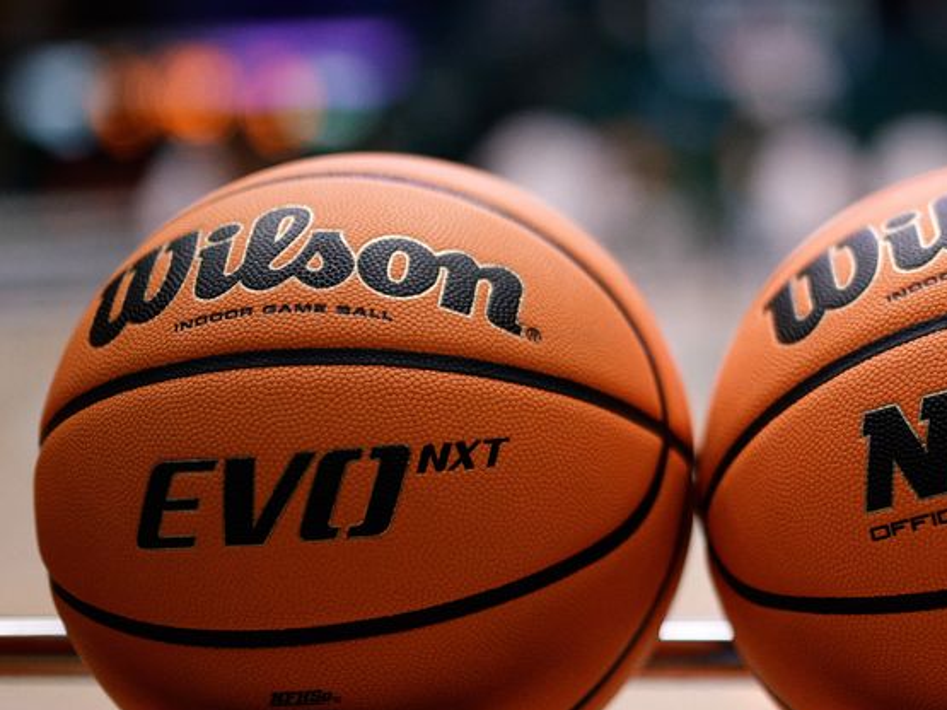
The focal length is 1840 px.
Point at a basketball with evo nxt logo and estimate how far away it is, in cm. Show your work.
Location: (364, 463)
Endpoints: (36, 478), (686, 442)
Size in the image = sqrt((686 - 36)^2 + (478 - 442)^2) = 651 px
True size: about 23.6 cm
Depth = focal length * true size / size in the image = 1840 * 23.6 / 651 = 66.7 cm
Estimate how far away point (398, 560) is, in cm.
65.0
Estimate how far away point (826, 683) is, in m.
0.688
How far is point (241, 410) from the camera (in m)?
0.653
